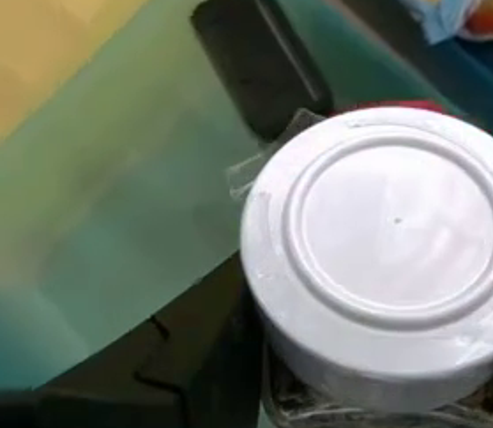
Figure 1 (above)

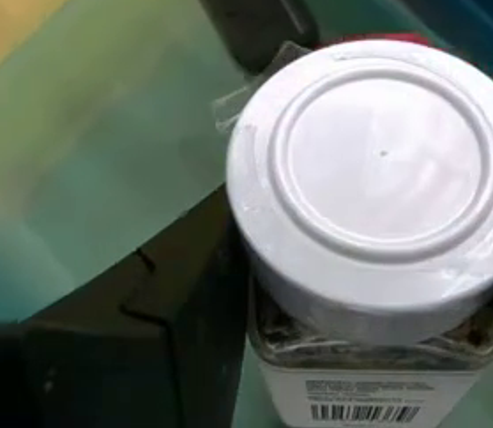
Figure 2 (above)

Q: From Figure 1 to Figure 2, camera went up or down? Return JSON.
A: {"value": "down"}
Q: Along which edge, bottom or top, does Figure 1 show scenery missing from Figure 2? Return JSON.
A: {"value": "top"}
